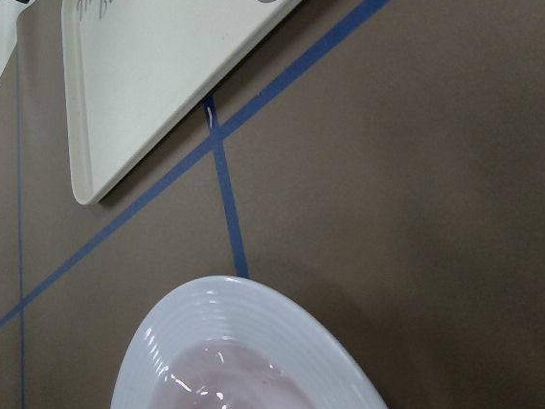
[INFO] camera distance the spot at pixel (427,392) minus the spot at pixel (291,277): -57 mm
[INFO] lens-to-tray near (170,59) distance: 327 mm
